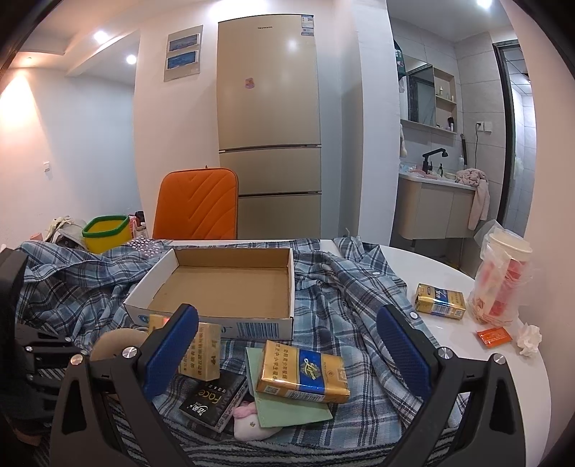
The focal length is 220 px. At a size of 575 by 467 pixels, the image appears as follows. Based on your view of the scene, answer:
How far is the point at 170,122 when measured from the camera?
137.2 centimetres

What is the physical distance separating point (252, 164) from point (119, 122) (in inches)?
114.97

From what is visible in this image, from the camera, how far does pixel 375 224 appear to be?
1.296 m

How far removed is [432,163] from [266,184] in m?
1.456

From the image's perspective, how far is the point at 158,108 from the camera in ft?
4.306

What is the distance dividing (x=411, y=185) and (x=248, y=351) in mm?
1386

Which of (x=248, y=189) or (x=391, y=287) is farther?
(x=248, y=189)

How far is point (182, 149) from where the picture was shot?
1469 mm

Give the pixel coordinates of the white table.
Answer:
(532,395)

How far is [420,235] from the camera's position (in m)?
1.341

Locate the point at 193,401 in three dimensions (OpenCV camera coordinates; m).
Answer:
(-0.088, 0.148, 0.152)

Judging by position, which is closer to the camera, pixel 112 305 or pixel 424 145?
pixel 112 305

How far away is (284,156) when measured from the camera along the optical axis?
1056 millimetres

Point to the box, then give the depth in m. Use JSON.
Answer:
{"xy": [223, 284], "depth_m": 0.371}

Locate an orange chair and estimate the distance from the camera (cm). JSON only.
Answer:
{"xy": [198, 205], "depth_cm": 61.6}

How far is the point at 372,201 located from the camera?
123.4cm

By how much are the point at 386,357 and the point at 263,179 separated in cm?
103.3

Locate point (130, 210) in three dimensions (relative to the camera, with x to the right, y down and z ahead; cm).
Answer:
(-241.9, -48.8, 276.1)

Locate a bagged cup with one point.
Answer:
(503,280)

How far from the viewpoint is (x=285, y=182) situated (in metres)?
1.112

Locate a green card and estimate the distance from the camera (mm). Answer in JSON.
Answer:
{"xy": [288, 410], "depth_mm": 155}

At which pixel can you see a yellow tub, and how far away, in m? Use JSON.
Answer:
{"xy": [106, 234], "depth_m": 0.401}

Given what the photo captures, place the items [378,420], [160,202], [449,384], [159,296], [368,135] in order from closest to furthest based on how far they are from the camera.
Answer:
[449,384] → [378,420] → [159,296] → [160,202] → [368,135]
